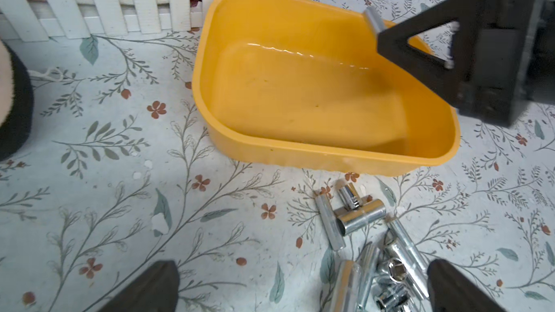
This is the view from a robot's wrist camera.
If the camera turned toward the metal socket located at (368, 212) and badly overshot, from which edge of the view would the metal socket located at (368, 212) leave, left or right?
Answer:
left
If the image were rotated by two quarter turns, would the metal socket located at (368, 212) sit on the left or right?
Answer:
left
